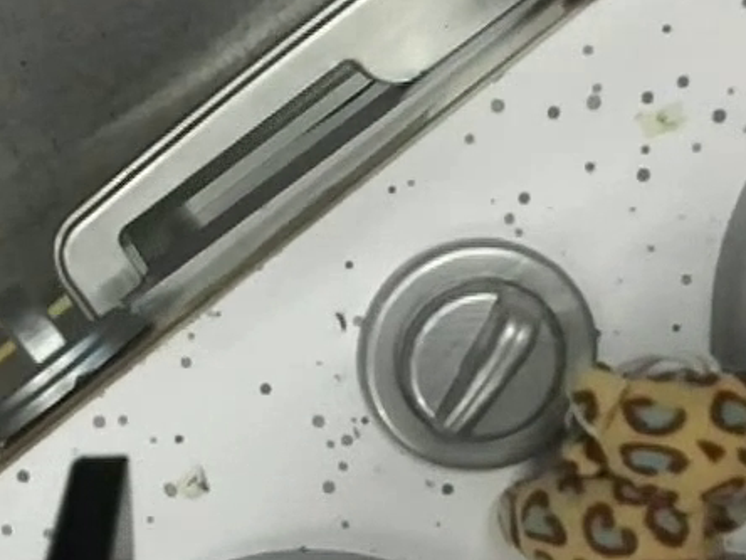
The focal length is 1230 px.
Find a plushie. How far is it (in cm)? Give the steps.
Position in the image: (640, 491)
Endpoints: (568, 408), (740, 526)
Size in pixels = sqrt((740 - 568)^2 + (526 - 408)^2) = 209 px
True size ≈ 4.5 cm
Depth = focal length * true size / size in pixels = 1230 * 4.5 / 209 = 26.5 cm
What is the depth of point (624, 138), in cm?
27.3
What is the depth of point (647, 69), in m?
0.269
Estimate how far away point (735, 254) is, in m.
0.269
